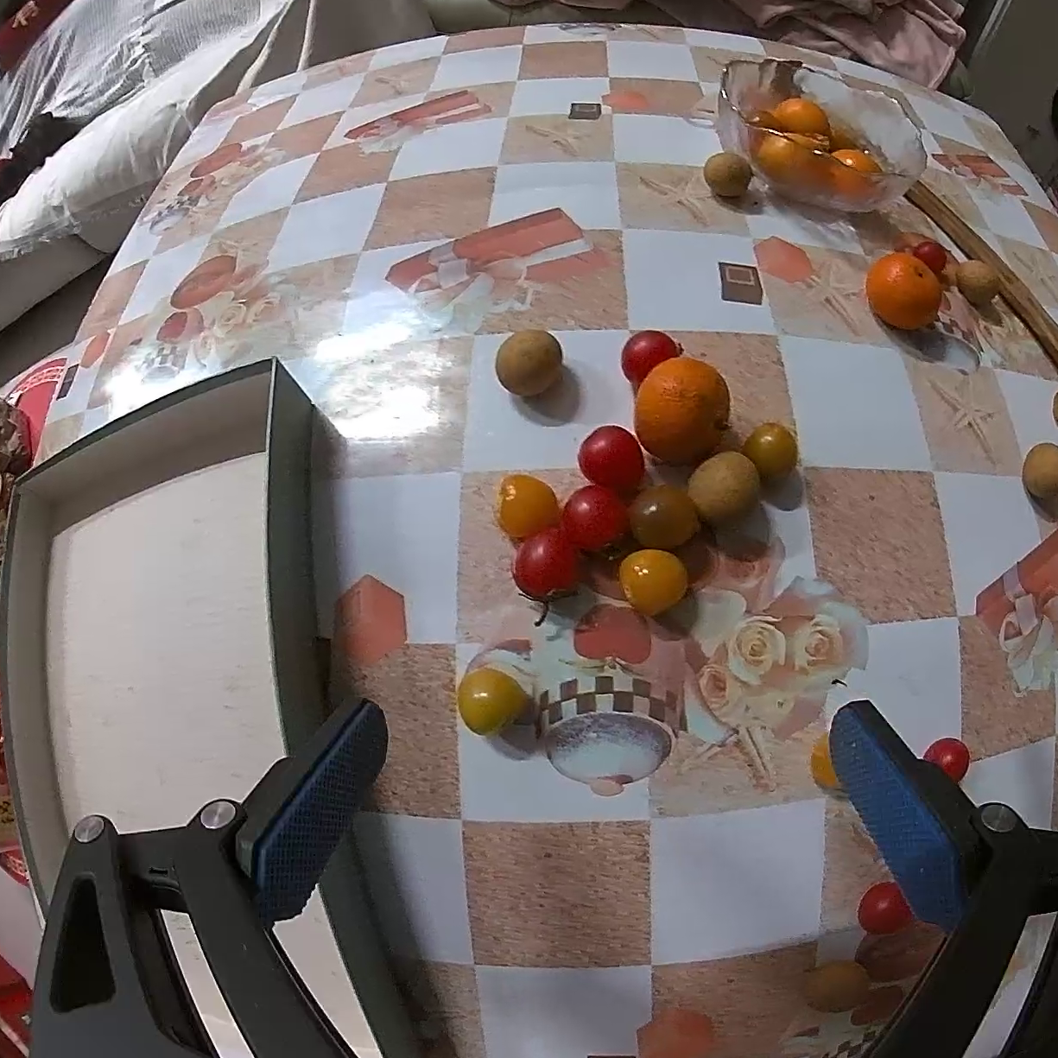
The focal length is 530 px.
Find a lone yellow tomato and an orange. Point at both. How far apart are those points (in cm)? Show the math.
Lone yellow tomato: at (490, 700), depth ~ 15.9 cm
Orange: at (681, 408), depth ~ 16.9 cm
Offset in the image plane ~ 11.1 cm
Depth offset = 16.9 - 15.9 = 1.0 cm
Total distance = sqrt(offset in the image plane**2 + depth offset**2) = sqrt(11.1**2 + 1.0**2) = 11.1 cm
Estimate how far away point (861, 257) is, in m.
0.23
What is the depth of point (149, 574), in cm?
17.7
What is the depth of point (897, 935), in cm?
15.3
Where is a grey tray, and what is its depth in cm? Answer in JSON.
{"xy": [161, 616], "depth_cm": 17.2}
